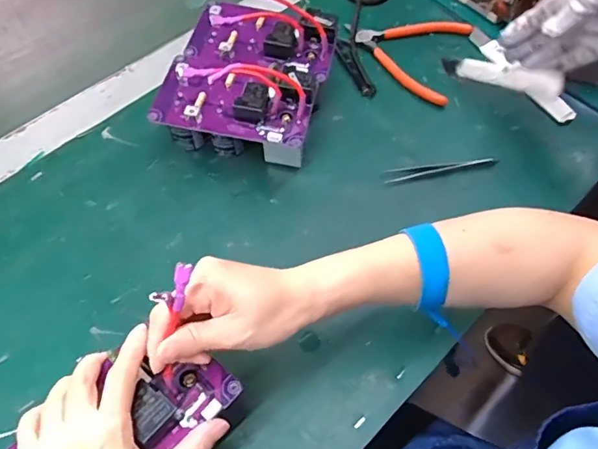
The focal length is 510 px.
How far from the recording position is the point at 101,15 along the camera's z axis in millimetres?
630

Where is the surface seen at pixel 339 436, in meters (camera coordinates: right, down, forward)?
(0.030, 0.154, 0.369)

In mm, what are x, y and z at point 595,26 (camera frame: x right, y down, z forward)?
(256, -171, 426)

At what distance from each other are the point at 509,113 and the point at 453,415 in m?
0.889

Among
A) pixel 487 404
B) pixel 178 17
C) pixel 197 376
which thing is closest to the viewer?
pixel 197 376

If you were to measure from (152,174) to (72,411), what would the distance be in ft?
0.793

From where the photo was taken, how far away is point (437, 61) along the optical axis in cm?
55.5

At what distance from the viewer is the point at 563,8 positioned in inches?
16.53

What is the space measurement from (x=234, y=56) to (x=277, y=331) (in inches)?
11.69

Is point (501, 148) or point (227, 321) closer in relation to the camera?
point (227, 321)

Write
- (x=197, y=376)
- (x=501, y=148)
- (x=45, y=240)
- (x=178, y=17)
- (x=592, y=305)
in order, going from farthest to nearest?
(x=178, y=17), (x=501, y=148), (x=45, y=240), (x=197, y=376), (x=592, y=305)

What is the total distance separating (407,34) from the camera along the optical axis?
1.880 feet

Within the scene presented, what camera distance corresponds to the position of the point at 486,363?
1129 mm

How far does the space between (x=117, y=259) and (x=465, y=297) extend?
0.287 m

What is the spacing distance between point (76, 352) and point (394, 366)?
0.249m

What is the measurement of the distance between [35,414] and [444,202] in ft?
1.221

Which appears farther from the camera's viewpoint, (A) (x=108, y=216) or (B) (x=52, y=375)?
(A) (x=108, y=216)

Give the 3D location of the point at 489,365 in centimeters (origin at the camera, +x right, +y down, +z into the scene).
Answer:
(43.3, 31.9, 112.9)

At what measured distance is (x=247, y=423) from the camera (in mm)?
373

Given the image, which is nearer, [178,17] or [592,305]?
[592,305]

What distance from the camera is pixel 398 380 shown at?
15.56 inches

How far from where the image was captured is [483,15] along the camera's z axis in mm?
582

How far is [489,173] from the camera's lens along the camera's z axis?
19.46 inches
